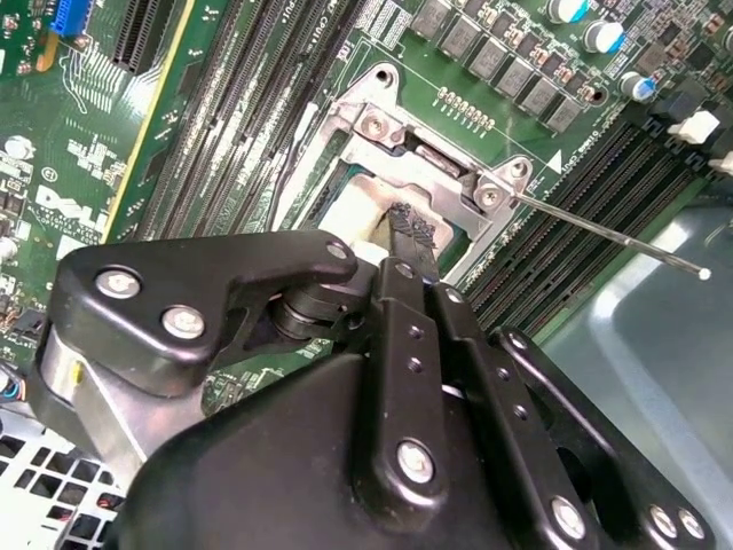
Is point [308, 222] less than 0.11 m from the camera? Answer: No.
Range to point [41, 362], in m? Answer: 0.075
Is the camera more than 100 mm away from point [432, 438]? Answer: No.
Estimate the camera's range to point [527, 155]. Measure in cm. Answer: 15.5
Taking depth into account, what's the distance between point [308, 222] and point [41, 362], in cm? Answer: 10.0
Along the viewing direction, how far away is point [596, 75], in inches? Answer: 5.6
